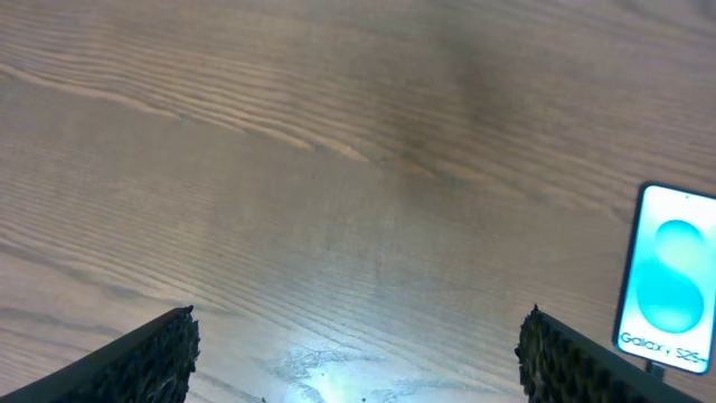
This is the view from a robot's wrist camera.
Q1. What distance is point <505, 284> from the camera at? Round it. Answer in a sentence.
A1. I'd say 34 cm.

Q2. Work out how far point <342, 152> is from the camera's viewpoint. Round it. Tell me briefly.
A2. 38 cm or so.

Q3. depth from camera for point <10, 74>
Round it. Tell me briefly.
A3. About 43 cm.

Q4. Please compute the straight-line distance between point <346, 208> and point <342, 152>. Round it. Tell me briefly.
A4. Approximately 6 cm.

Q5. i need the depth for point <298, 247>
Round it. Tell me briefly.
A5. 37 cm from the camera.

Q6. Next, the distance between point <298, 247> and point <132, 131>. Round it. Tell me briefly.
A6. Around 23 cm.

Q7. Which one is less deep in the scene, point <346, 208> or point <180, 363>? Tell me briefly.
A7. Point <180, 363>, I think.

